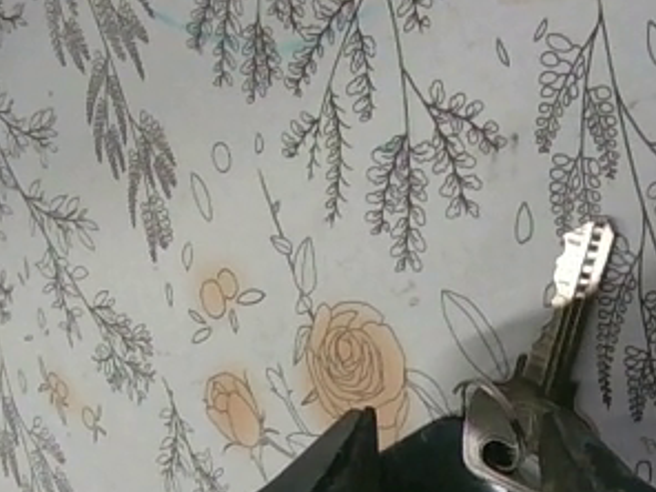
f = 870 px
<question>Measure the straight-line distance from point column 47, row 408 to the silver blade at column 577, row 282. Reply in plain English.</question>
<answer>Best guess: 16.9 cm.</answer>
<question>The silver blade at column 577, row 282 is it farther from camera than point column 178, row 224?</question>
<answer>no</answer>
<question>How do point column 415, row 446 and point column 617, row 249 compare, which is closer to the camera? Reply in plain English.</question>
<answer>Point column 617, row 249 sits closer.</answer>
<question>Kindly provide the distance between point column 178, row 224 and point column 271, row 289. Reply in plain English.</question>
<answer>roughly 3.1 cm</answer>
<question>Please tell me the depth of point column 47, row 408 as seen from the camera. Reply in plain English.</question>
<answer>Depth: 25.5 cm.</answer>
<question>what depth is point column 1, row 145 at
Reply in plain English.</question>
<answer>The camera is 25.1 cm from point column 1, row 145.</answer>
